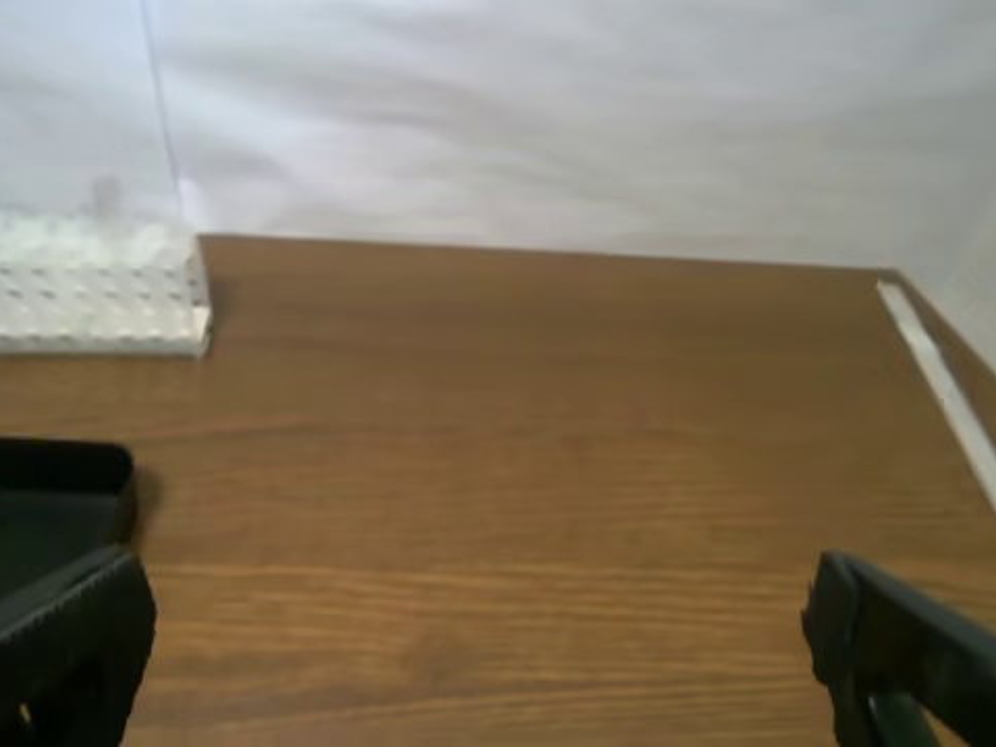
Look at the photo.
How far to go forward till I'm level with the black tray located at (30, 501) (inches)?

Approximately 10.1 in.

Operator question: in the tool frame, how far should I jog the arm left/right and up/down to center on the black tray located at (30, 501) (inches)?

Left 11.2 in; down 7.6 in.

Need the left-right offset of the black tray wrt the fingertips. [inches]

Left 11.2 in.

